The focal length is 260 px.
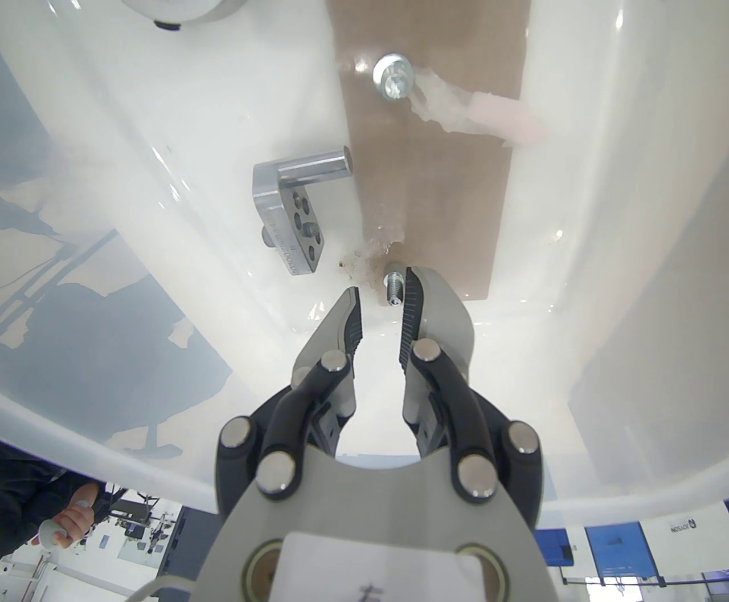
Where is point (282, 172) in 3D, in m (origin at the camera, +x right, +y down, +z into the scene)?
(-0.040, -0.042, 0.097)

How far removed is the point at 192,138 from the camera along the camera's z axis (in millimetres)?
98

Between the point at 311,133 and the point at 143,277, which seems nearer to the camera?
the point at 311,133

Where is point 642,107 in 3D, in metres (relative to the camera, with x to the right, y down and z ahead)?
(0.095, -0.064, 0.094)

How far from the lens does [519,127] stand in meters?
0.099

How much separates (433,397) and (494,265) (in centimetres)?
9.3

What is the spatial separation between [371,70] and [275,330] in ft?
0.516

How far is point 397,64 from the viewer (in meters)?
0.085

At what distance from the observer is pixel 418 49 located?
83mm

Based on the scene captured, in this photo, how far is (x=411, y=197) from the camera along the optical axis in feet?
0.381

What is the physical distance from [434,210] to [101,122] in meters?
0.134

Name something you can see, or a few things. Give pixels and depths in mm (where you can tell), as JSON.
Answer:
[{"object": "flanged bolt", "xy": [393, 76], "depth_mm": 87}, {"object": "brown strip", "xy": [437, 200], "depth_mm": 117}, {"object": "small screw", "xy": [393, 284], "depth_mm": 130}, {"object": "metal bracket", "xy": [289, 228], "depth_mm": 99}, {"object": "clear tray", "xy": [626, 200]}, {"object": "pale translucent scrap", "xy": [491, 116], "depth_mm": 96}]

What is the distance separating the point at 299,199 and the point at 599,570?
4.435 metres

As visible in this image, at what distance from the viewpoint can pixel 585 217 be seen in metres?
0.124

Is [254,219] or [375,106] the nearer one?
[375,106]

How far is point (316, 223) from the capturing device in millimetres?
121

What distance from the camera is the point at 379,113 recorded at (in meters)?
0.094
